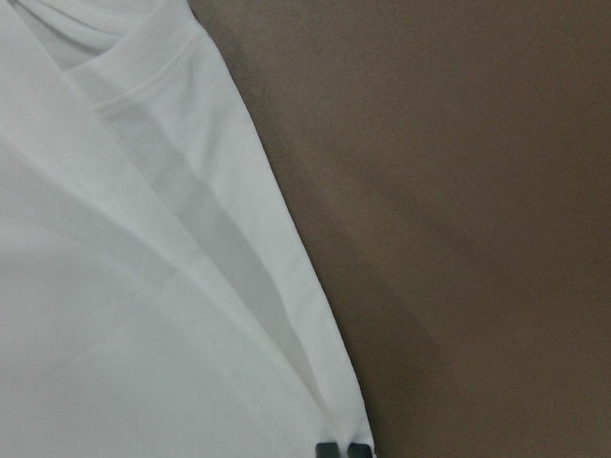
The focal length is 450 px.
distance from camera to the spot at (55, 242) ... 194 mm
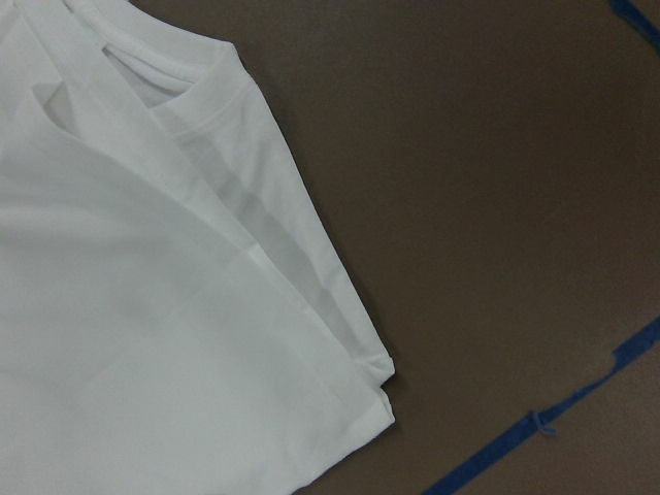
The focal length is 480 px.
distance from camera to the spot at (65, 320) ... 293 mm
